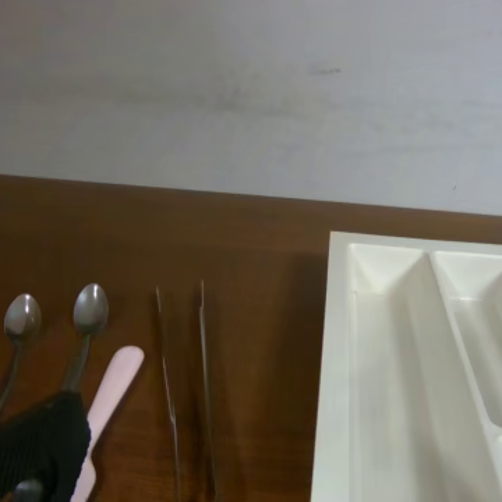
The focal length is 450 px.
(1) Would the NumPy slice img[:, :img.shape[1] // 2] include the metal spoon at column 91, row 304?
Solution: yes
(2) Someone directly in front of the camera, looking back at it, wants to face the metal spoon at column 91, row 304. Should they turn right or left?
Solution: right
